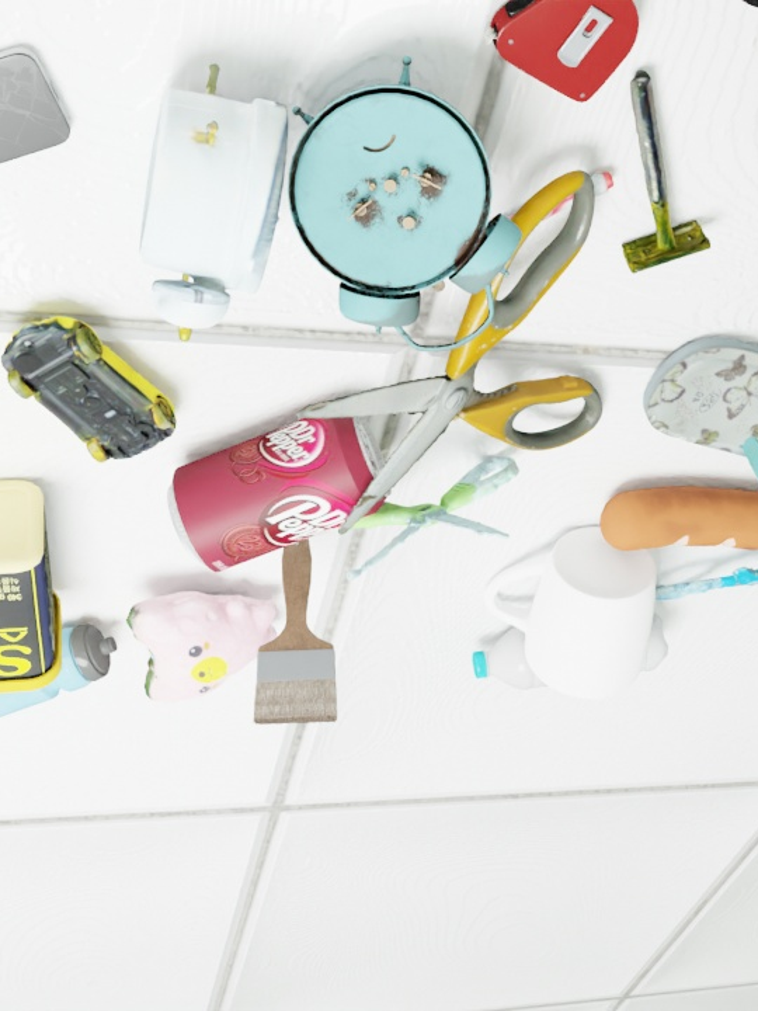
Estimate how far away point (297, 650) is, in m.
0.74
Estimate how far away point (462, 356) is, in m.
0.67
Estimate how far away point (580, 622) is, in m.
0.81
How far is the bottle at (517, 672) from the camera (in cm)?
91.4
